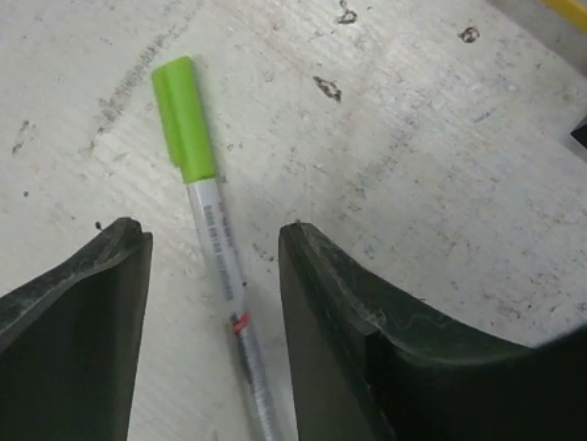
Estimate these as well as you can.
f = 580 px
Is the marker at (176, 82) at a distance of less than 1 inch from the tips of the gripper fingers?
A. No
B. Yes

A

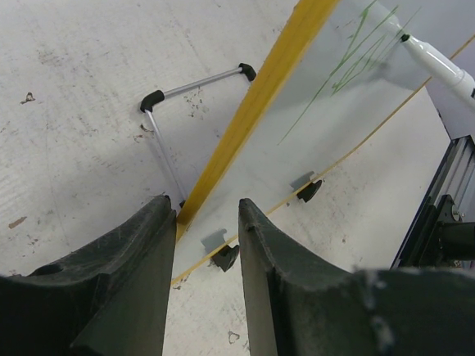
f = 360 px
Is the board at (340, 77) at a distance of less than 7 inches from the tips of the gripper fingers?
A. Yes
B. No

A

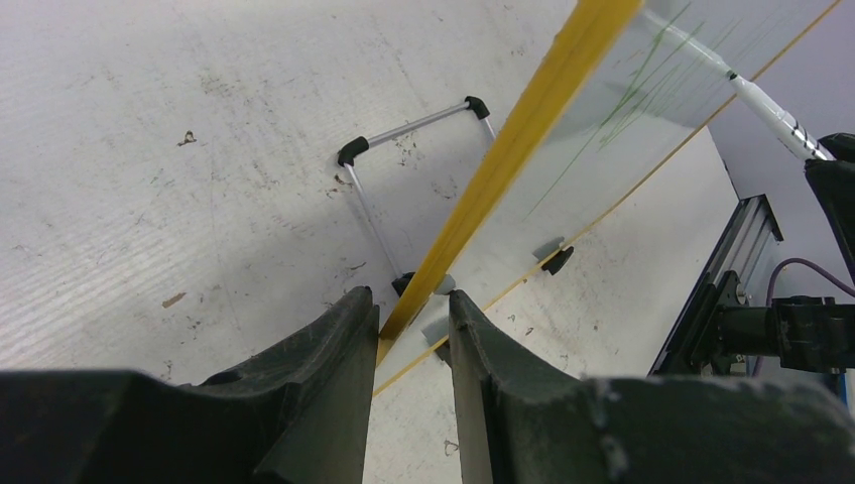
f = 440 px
Is the white marker at (803, 145) at a distance of less than 15 inches from the tips of the gripper fingers?
A. Yes
B. No

A

